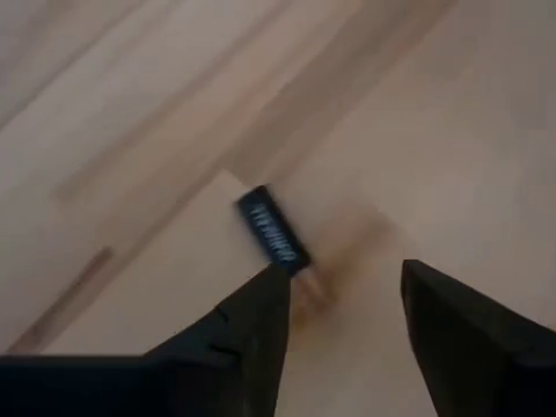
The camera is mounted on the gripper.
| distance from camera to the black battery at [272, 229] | 13 centimetres |
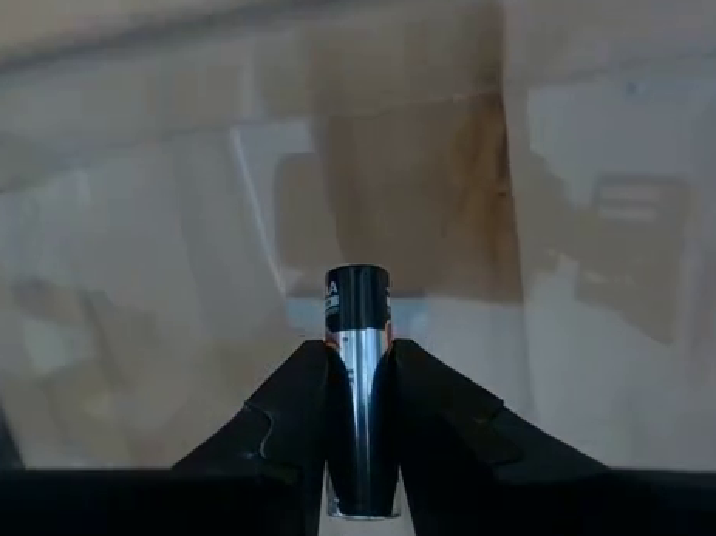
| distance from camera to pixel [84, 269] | 16 centimetres |
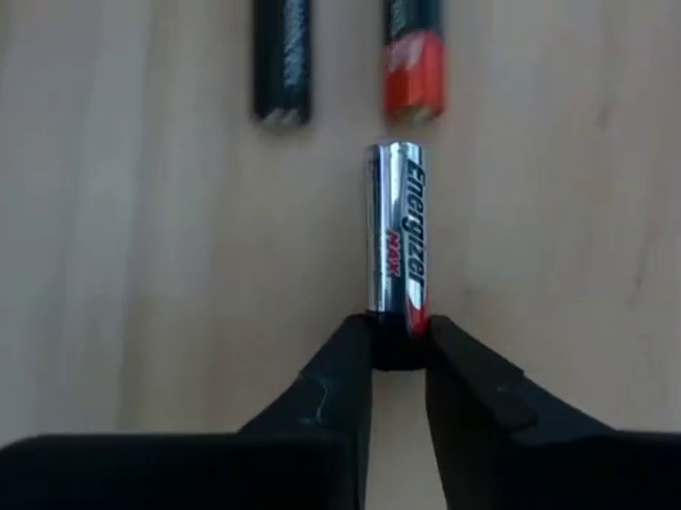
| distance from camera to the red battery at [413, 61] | 9 centimetres |
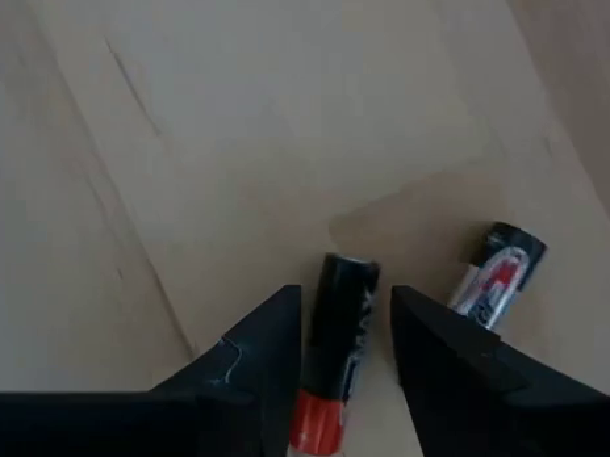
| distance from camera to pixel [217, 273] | 11 centimetres |
